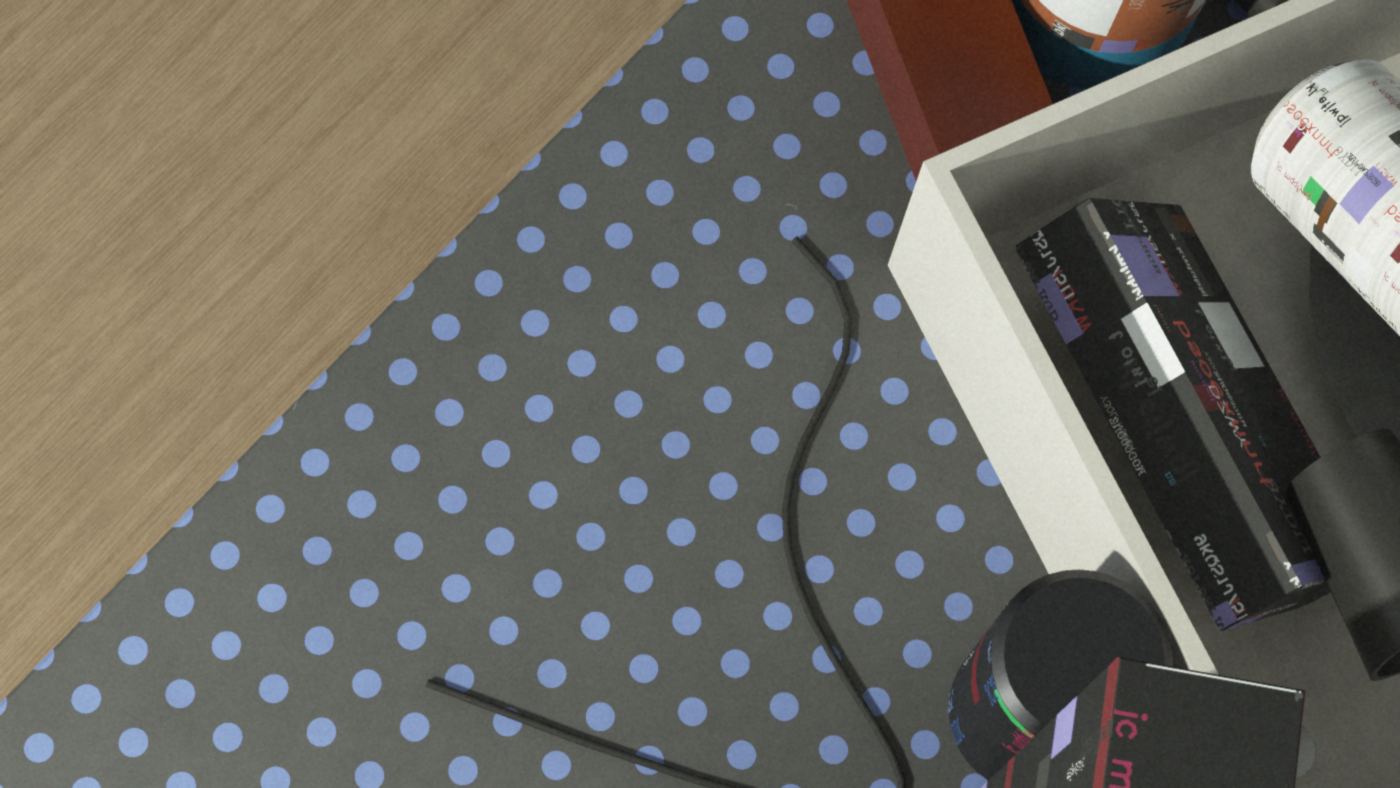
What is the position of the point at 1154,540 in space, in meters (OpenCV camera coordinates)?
(0.186, 0.060, 1.093)

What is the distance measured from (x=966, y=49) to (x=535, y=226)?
0.194 m

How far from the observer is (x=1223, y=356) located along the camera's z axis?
105.4cm

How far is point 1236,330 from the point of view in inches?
42.61

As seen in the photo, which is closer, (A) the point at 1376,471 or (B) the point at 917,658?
(A) the point at 1376,471

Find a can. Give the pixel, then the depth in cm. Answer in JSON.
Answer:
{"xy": [1047, 660], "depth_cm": 95.5}

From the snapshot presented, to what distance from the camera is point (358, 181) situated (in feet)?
6.815

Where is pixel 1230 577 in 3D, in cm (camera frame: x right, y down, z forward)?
(20.0, 6.9, 100.4)

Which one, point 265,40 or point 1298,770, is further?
point 265,40

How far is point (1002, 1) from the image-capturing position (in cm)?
110.3

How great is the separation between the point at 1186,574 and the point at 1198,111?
0.190 m

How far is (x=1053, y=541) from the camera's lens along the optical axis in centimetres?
106.3

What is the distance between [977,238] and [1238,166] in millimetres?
192

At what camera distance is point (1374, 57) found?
1146mm

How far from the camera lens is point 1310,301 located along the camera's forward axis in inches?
43.46

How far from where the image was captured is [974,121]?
108.7cm

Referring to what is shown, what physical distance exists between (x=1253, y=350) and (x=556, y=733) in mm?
322
